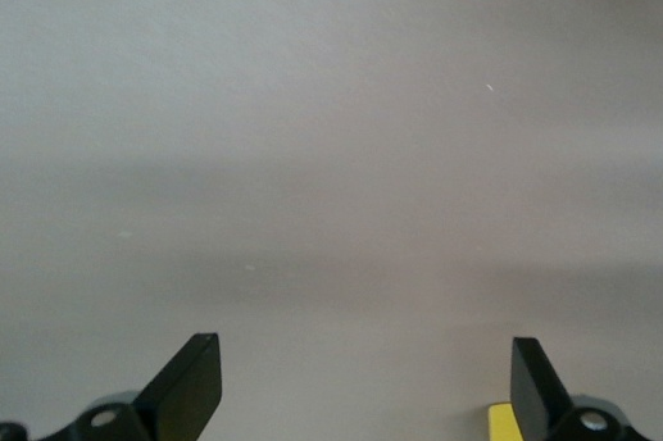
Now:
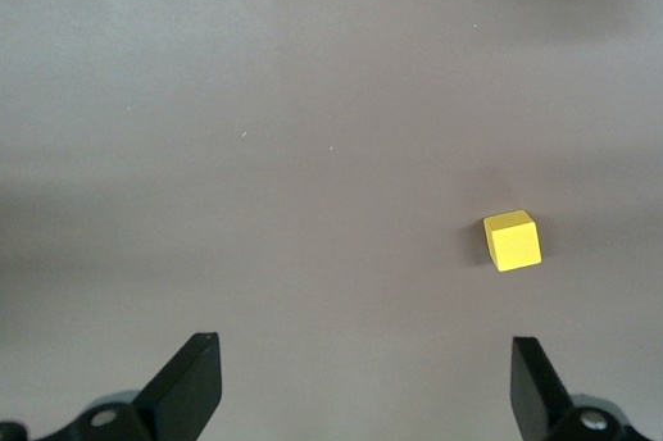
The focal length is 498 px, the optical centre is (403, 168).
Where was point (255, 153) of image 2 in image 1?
[141, 262]
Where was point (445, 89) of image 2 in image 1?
[434, 190]
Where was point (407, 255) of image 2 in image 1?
out of view
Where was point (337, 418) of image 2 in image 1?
out of view
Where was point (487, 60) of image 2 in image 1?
[509, 149]
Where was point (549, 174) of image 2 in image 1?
[608, 347]
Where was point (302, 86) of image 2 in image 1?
[208, 169]
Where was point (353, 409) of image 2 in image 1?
out of view
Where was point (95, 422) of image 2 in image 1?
on the gripper
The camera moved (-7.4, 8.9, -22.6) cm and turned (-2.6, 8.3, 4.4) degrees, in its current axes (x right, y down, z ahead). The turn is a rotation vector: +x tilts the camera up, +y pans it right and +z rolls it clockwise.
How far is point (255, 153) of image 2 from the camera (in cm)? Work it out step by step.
Same point in image 1: (141, 262)
Lens distortion: small
With the camera's turn undone = (141, 262) rotated by (2.6, -8.3, -4.4) degrees = (52, 271)
Parallax in x = 52 - 255 = -203 px
Pixels from centre = 52 - 403 = -351 px
Depth = (focal length × move right - pixels from centre × move ahead) / parallax = (498 × (-7.4) - (-351) × (-22.6)) / (-203) = (-3685.2 - 7932.6) / (-203) = -11617.8 / (-203) = 57.2 cm
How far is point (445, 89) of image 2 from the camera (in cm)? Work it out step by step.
Same point in image 1: (434, 190)
Lens distortion: small
With the camera's turn undone = (434, 190) rotated by (2.6, -8.3, -4.4) degrees = (363, 168)
Parallax in x = 363 - 445 = -82 px
Pixels from centre = 363 - 403 = -40 px
Depth = (focal length × move right - pixels from centre × move ahead) / parallax = (498 × (-7.4) - (-40) × (-22.6)) / (-82) = (-3685.2 - 904) / (-82) = -4589.2 / (-82) = 56.0 cm
